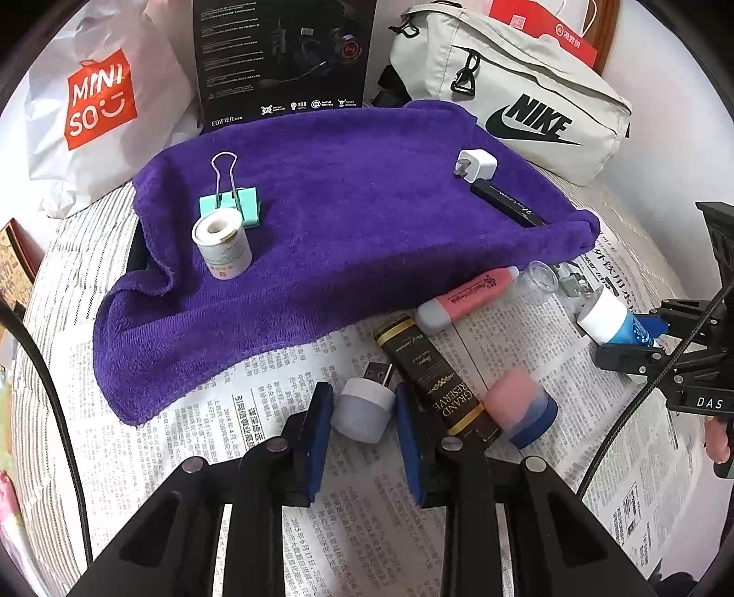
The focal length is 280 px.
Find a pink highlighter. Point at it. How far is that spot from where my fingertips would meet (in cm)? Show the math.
Where the fingertips would meet: at (362, 392), depth ≈ 13.1 cm
Pink highlighter: at (467, 299), depth ≈ 14.8 cm
Forward = object depth - fingertip depth = 14.8 - 13.1 = 1.7 cm
Right of the fingertips ≈ 5.8 cm
Down from the fingertips ≈ -4.6 cm
Total distance = √(forward² + right² + down²) = √(1.7² + 5.8² + (-4.6)²) = 7.6 cm
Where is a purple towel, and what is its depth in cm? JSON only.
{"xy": [367, 220], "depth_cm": 18.2}
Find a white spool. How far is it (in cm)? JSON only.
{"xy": [222, 245], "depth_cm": 12.7}
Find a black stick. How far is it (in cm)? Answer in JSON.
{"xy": [507, 202], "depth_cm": 20.1}
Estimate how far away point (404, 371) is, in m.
0.13
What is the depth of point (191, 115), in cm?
22.7
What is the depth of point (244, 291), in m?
0.15
